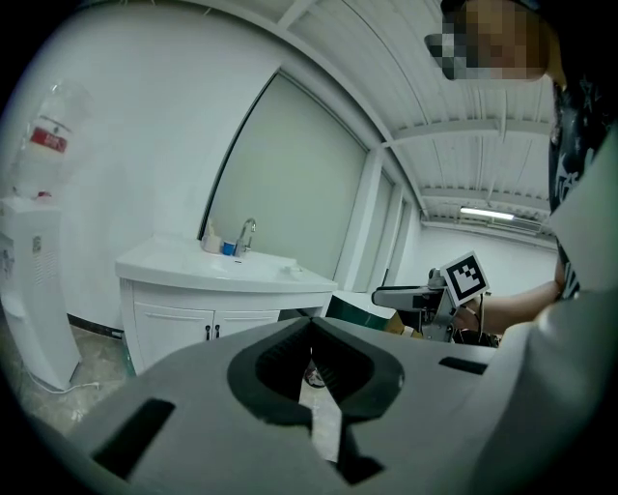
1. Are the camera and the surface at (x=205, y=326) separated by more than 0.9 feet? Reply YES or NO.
YES
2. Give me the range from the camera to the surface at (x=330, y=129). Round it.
4 feet
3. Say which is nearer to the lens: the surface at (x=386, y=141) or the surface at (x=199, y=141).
the surface at (x=199, y=141)
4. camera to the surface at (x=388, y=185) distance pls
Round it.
8 feet
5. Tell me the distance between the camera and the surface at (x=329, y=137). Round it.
4 feet
